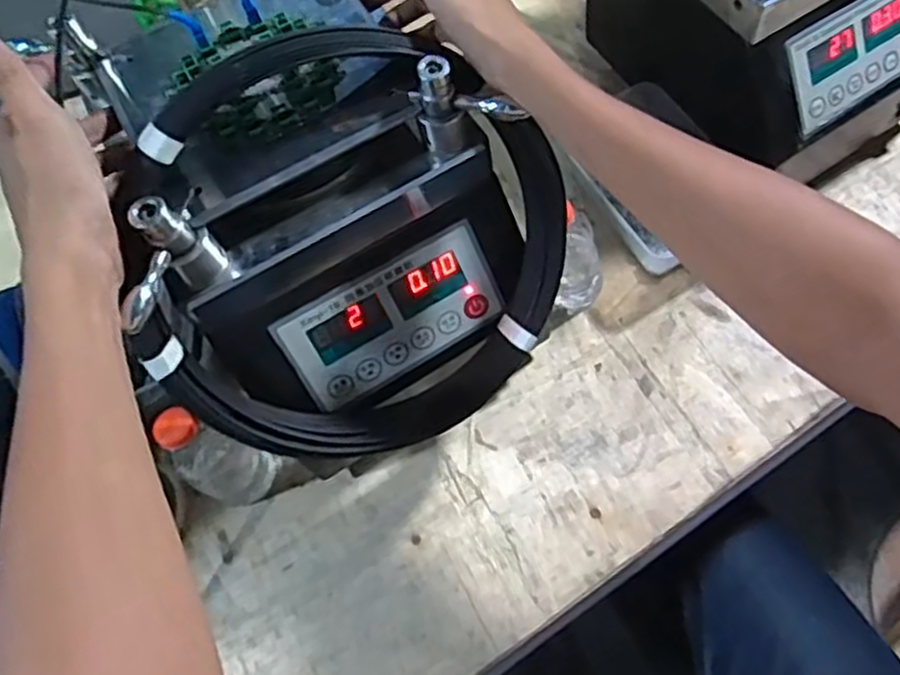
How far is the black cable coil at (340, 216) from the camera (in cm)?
47.1
